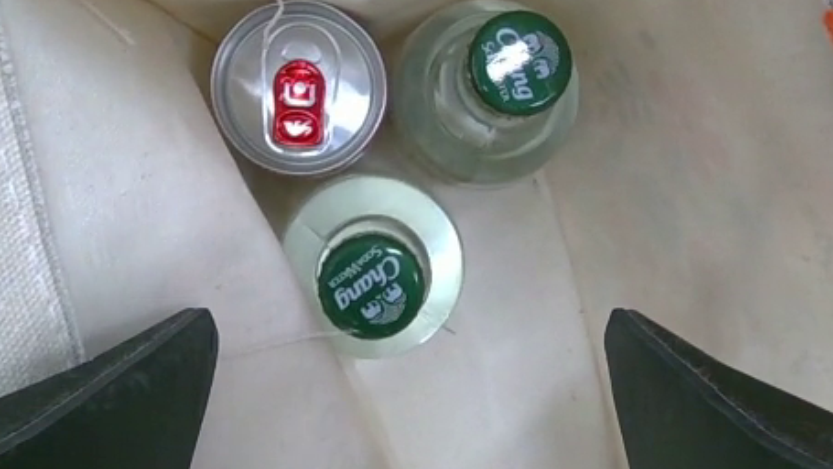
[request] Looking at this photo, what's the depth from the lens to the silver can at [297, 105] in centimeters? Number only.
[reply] 21.3
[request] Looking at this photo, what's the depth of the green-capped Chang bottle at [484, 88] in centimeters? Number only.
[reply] 18.4
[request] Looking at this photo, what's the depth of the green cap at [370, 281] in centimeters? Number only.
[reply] 18.4
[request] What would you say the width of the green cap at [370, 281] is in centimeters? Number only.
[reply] 2.7
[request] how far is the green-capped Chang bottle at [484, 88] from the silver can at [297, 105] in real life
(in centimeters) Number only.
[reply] 6.1
